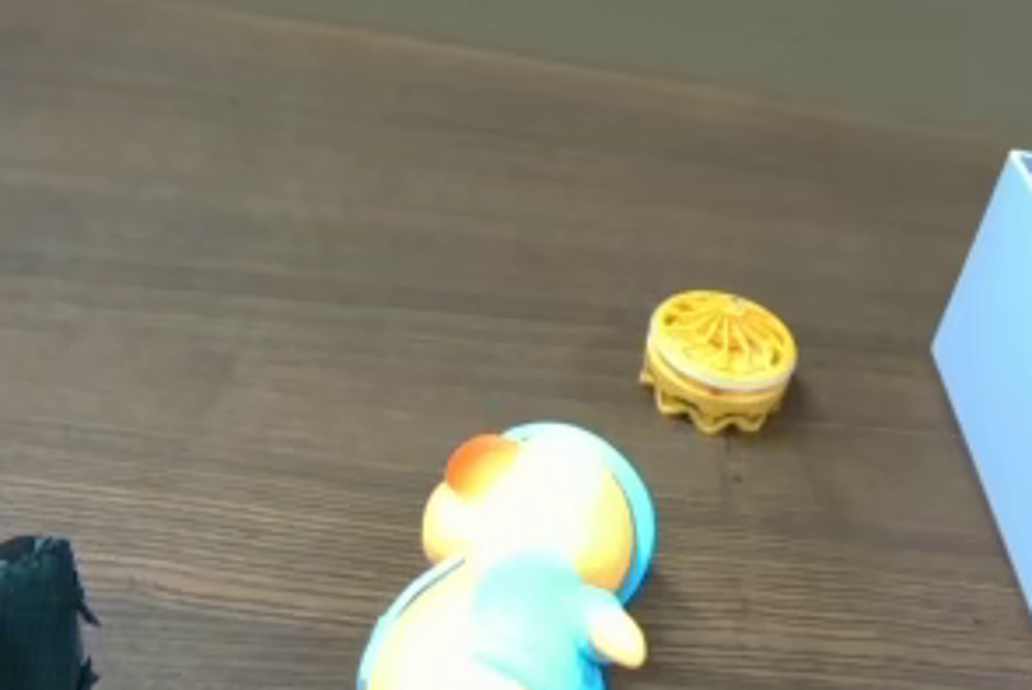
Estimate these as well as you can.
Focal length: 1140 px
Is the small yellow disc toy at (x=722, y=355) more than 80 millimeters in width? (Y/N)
N

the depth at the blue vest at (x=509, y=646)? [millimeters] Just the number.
234

